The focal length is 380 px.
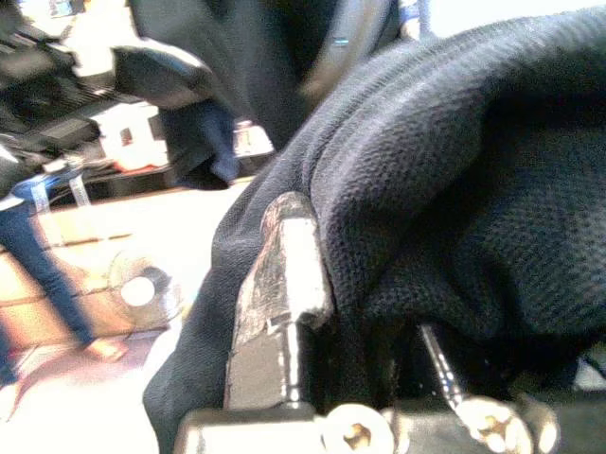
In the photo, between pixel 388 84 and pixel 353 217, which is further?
pixel 388 84

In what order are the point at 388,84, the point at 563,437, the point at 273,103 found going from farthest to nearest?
the point at 273,103 → the point at 388,84 → the point at 563,437

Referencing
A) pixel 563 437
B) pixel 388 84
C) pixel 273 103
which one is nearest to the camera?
pixel 563 437

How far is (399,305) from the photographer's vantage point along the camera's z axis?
0.059 m

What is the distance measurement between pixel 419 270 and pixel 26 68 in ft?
0.693

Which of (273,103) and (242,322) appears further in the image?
(273,103)

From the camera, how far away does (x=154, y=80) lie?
19.6cm

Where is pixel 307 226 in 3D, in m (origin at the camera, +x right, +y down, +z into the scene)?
(0.001, 0.001, 0.071)

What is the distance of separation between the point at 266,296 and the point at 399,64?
57mm

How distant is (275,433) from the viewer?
54mm

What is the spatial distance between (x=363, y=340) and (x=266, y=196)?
64mm

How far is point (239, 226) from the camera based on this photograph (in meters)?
0.124

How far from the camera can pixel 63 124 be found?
0.649 feet

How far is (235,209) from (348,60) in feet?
0.871

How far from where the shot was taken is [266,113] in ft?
1.153

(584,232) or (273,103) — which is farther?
(273,103)

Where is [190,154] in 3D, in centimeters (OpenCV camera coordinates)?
(-15.7, -9.5, 53.3)

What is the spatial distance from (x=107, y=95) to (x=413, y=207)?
205 millimetres

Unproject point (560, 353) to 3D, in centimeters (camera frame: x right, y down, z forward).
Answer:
(4.1, 2.1, 6.1)

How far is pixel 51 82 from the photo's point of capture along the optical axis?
0.633ft

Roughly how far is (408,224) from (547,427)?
0.115 feet

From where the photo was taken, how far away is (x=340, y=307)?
0.060 meters

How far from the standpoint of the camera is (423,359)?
0.056 m
